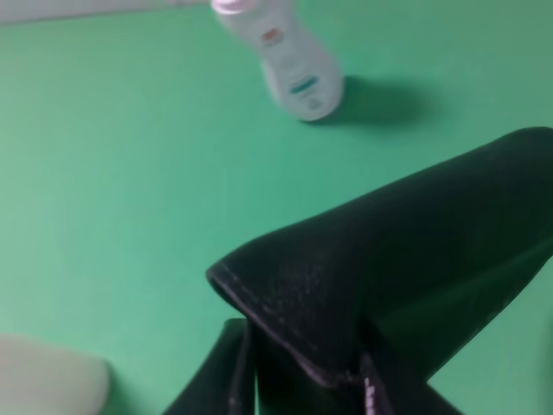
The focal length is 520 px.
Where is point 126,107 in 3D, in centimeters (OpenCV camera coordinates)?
(-13.3, -9.3, 47.3)

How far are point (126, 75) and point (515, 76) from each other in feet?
1.104

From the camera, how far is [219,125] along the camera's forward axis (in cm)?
41.0

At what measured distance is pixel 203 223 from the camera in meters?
0.375

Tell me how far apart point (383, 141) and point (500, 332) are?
0.450 feet

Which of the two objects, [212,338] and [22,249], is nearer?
[212,338]

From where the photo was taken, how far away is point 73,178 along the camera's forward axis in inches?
18.27

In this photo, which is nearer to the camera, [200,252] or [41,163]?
[200,252]

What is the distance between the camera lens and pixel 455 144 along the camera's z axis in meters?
0.317

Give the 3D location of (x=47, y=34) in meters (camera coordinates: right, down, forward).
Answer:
(-0.250, -0.195, 0.581)

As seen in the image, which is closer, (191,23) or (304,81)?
(304,81)

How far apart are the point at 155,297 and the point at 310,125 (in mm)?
162

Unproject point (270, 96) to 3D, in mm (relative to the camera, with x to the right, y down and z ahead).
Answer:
(-3, -87, 397)

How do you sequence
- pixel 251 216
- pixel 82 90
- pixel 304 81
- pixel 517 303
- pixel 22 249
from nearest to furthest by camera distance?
pixel 517 303 < pixel 304 81 < pixel 251 216 < pixel 22 249 < pixel 82 90

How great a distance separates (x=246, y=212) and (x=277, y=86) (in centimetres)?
8.9

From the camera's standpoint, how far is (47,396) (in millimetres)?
309

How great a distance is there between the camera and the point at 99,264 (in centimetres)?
40.3

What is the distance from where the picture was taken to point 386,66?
36.3cm

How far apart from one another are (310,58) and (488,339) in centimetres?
18.5

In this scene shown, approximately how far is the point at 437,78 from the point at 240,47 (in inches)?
6.70

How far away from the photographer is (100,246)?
0.411 m

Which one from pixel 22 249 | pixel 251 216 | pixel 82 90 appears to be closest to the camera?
pixel 251 216

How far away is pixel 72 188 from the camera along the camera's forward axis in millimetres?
459
